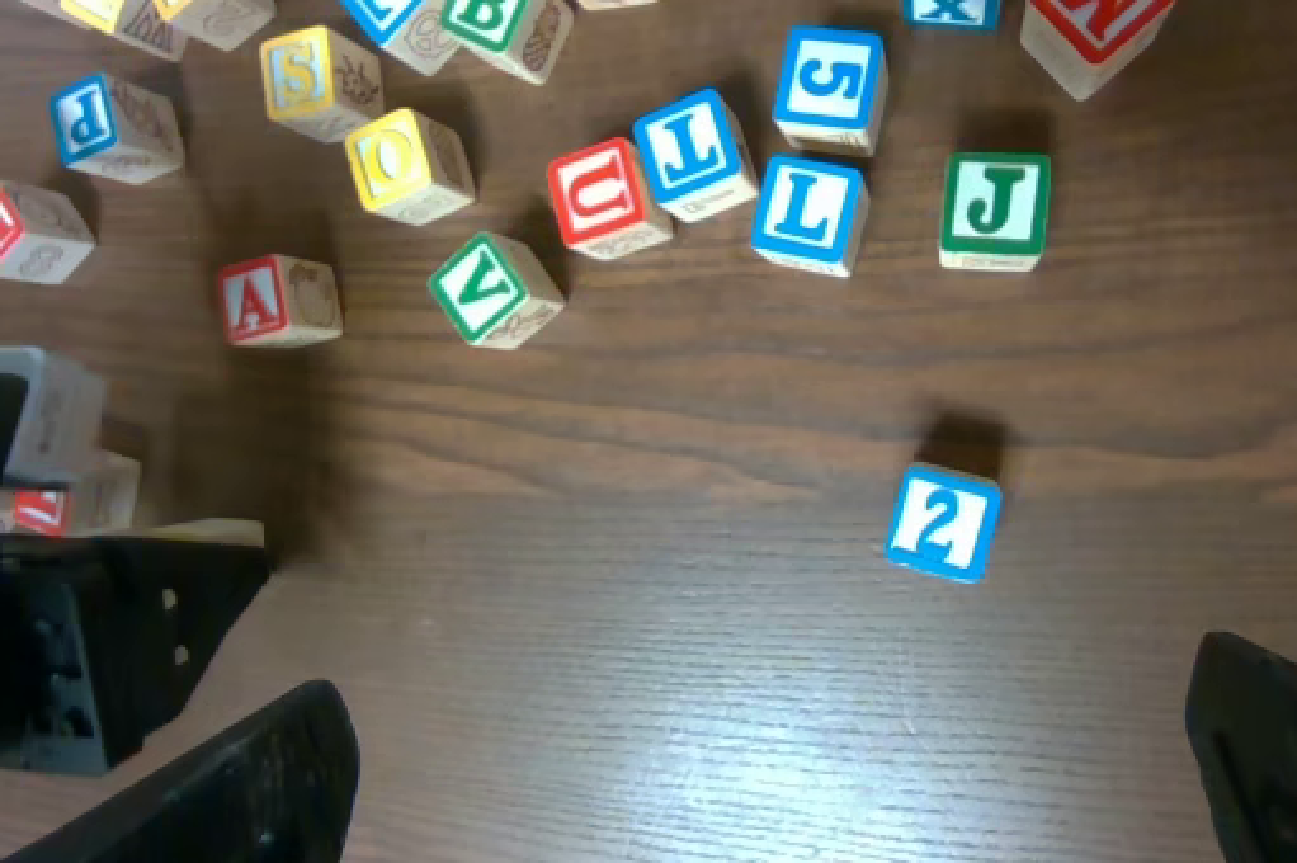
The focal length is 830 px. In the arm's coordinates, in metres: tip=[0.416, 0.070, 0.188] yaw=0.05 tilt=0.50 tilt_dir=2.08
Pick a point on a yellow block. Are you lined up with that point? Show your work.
Yellow block: at (387, 153)
Where the gripper would land: (879, 540)
Offset right in the image ≈ -0.170 m
Offset up in the image ≈ 0.137 m
Image right, in the arm's axes = (cos(yaw), sin(yaw)) = (cos(0.05), sin(0.05)) = (0.999, 0.050)
Image up, in the arm's axes = (-sin(yaw), cos(yaw)) = (-0.050, 0.999)
Move = offset right × image right + offset up × image up = -0.170 × (0.999, 0.050) + 0.137 × (-0.050, 0.999) = (-0.177, 0.128) m
Target = tip + move = (0.416, 0.070) + (-0.177, 0.128) = (0.239, 0.198) m
Length of the move = √((-0.177)² + 0.128²) = 0.218 m
Lined up (within 0.02 m)? 0.218 ≥ 0.02, so no
